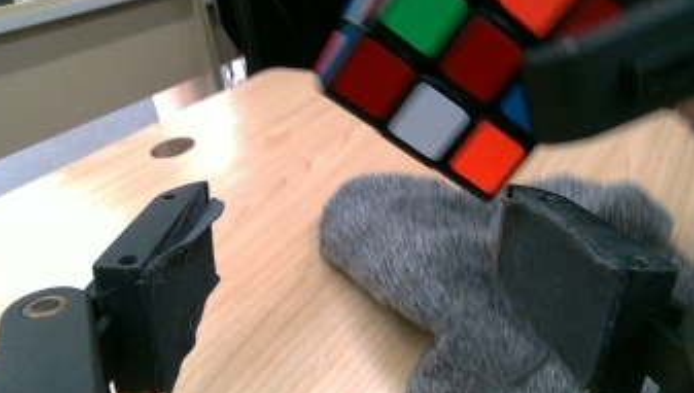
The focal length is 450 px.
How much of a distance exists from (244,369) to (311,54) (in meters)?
1.378

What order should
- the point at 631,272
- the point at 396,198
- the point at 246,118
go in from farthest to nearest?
the point at 246,118, the point at 396,198, the point at 631,272

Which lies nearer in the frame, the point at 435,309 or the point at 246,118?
the point at 435,309

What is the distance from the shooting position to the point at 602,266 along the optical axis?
0.240 ft

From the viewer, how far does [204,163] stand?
16.93 inches

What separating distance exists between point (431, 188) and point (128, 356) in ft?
0.741

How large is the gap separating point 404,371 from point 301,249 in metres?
0.115

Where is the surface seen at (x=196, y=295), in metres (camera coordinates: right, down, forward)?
(-0.031, 0.020, 0.089)

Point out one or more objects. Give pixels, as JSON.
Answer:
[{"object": "cube", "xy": [452, 56]}]

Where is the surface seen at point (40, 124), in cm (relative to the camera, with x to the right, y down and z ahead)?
(-99.8, -23.5, 137.3)

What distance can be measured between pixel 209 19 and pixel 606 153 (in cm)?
172.9

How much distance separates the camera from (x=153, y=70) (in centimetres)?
165.9

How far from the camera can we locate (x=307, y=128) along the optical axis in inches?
18.78

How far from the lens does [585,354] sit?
0.254 ft

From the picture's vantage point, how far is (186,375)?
226 mm

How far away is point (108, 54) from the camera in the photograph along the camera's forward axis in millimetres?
1502

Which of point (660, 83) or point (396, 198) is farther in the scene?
point (396, 198)

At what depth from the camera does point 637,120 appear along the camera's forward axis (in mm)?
111
